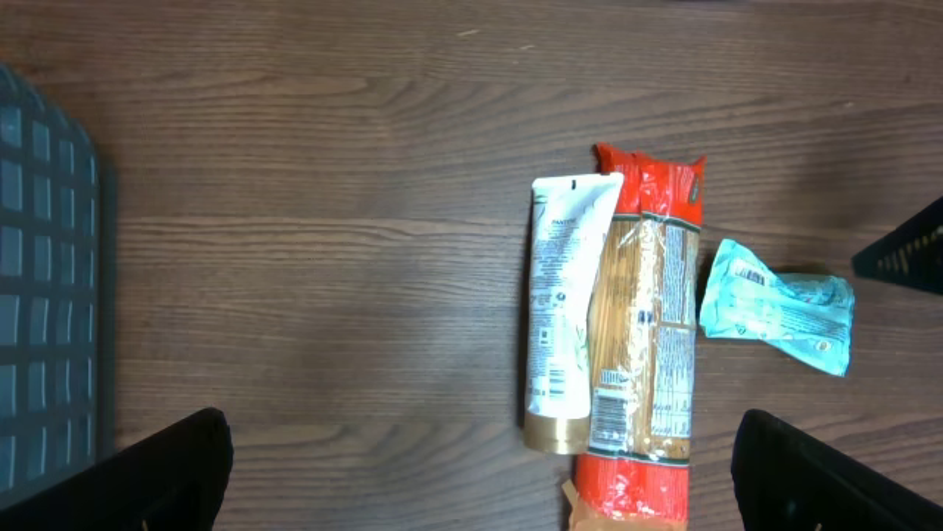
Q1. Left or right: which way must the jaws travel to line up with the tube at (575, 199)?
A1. right

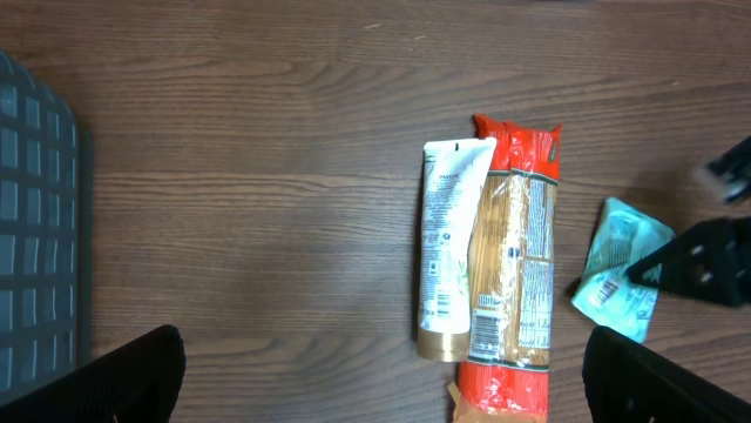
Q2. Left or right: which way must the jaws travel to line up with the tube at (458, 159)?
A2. right

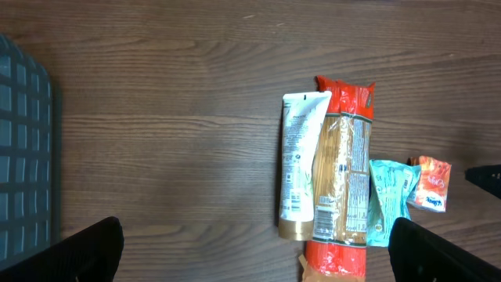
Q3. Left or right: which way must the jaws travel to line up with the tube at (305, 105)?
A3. right

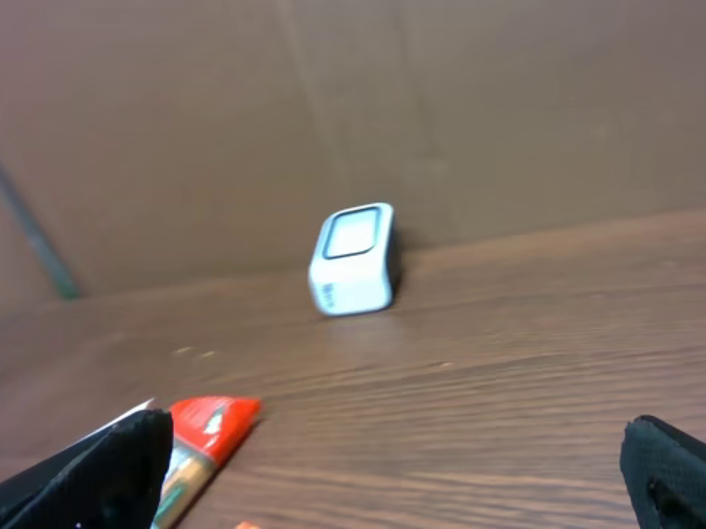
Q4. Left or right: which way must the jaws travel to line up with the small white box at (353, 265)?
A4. left

